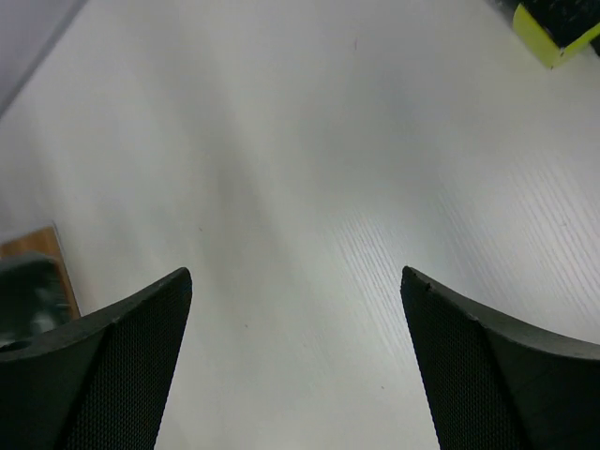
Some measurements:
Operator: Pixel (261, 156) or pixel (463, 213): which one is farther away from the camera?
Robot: pixel (261, 156)
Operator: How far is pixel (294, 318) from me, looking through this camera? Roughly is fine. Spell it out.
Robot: seventeen inches
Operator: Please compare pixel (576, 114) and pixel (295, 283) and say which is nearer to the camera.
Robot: pixel (576, 114)
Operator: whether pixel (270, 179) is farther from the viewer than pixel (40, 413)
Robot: yes
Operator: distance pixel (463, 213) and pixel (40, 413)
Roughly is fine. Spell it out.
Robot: thirteen inches
